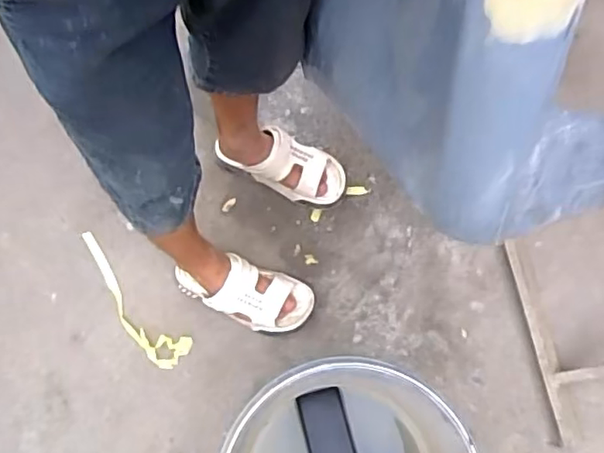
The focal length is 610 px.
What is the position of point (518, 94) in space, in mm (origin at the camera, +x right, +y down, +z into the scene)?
(165, -101, 473)

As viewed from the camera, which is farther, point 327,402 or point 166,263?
point 166,263

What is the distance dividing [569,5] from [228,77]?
535 mm

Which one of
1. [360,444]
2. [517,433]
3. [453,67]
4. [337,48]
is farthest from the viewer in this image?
[517,433]

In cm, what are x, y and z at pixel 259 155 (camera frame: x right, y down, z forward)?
(-7.5, -12.3, 106.0)

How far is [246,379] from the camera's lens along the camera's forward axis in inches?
41.59

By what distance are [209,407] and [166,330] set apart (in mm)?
152

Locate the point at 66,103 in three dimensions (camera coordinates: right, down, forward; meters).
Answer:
(-0.210, -0.110, 0.542)

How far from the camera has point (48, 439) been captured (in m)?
1.023

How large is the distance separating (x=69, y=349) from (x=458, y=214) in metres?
0.766

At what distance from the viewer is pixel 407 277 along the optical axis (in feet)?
3.618

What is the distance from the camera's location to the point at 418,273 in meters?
1.105

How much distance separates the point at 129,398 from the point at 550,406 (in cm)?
70.1

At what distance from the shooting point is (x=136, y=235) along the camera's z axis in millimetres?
1130

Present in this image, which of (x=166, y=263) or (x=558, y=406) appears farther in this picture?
(x=166, y=263)

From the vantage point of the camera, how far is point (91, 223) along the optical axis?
1132 mm

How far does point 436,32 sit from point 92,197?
2.759 feet

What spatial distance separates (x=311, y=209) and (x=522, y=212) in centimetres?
57.6

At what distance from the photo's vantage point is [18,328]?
1.067 metres

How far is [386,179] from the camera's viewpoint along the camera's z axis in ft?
3.819

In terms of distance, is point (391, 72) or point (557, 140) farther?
point (391, 72)

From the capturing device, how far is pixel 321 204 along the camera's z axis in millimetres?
1122

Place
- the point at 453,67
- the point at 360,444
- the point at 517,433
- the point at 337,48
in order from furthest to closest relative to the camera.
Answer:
the point at 517,433 → the point at 360,444 → the point at 337,48 → the point at 453,67
